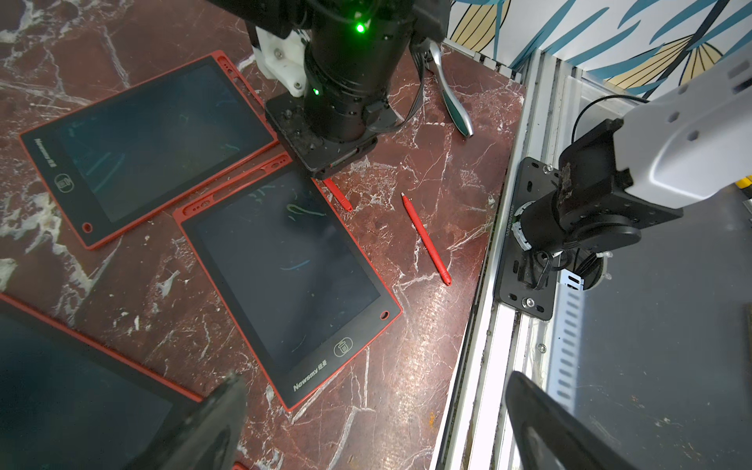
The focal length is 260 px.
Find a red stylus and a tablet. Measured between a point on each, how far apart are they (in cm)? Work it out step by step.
Red stylus: at (405, 201), depth ≈ 32.8 cm
Tablet: at (118, 157), depth ≈ 28.2 cm
Offset across the image ≈ 31.6 cm
Depth offset = 32.8 − 28.2 = 4.6 cm
Total distance = √(offset across the image² + depth offset²) = √(31.6² + 4.6²) = 31.9 cm
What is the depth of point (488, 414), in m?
0.28
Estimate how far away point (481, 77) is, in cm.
41.3
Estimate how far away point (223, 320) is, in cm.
26.0
